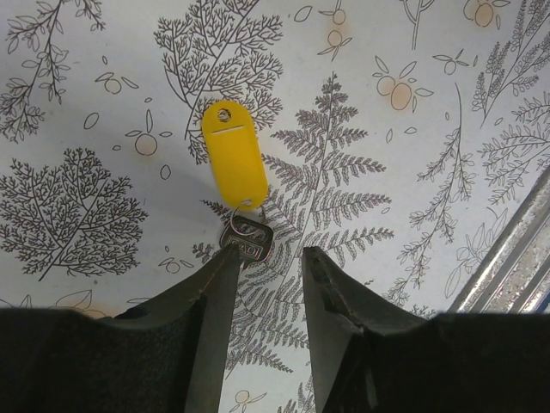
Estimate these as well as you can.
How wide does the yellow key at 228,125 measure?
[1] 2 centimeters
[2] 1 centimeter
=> 1
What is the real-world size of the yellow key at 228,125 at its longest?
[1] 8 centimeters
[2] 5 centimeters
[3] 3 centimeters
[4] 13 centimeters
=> 2
